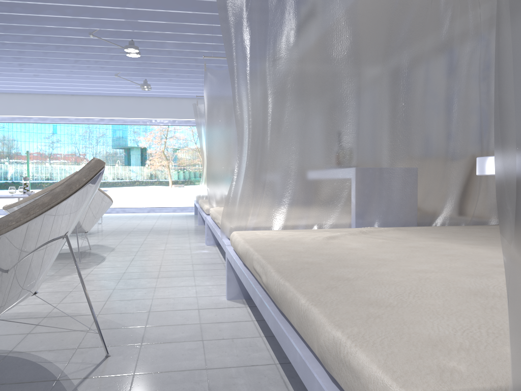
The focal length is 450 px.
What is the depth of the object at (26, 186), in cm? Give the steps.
Opposite edges: (26, 176), (26, 194)
True span ≈ 17.8 cm
Apparent span = 194 - 176 = 18 px
Distance = focal length * true span / apparent span = 450 * 17.8 / 18 = 445.0 cm
